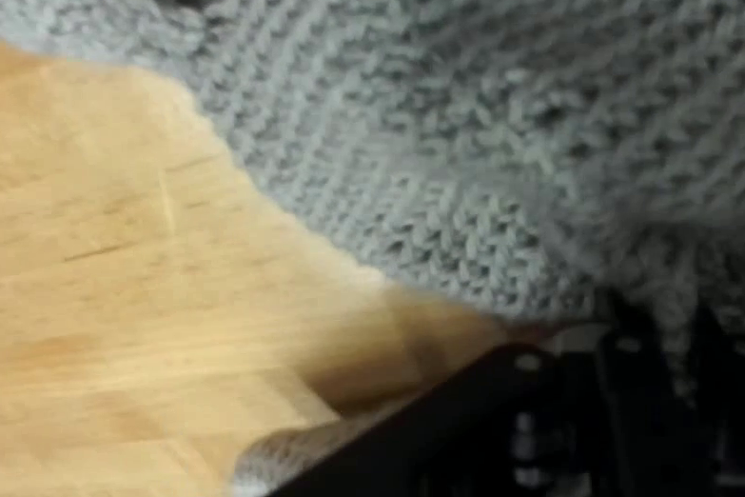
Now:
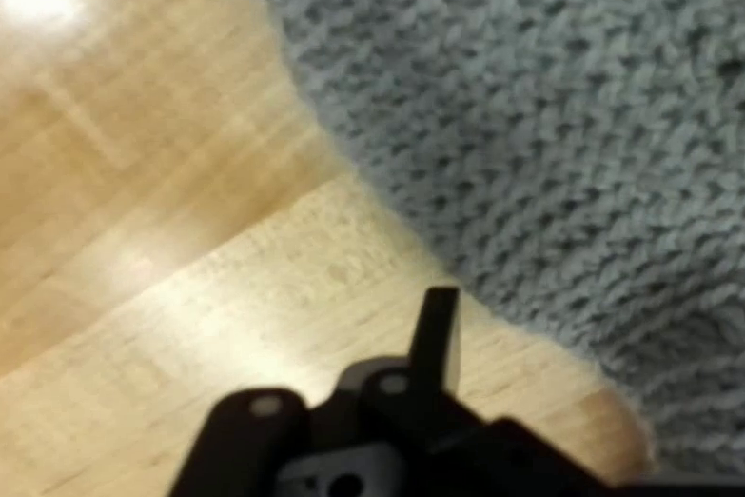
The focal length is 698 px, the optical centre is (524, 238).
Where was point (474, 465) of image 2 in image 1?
on the gripper
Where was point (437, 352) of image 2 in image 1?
on the gripper
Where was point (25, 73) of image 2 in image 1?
out of view
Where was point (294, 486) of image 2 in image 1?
on the gripper
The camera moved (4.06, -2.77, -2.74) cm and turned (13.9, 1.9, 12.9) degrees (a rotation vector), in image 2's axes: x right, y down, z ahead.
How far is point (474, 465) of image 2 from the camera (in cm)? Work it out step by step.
Match in image 1: it moves with the camera, so can't triangulate
Depth by eye ≈ 8.7 cm
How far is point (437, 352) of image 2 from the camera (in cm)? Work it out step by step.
Match in image 1: it moves with the camera, so can't triangulate
Depth by eye ≈ 12.6 cm
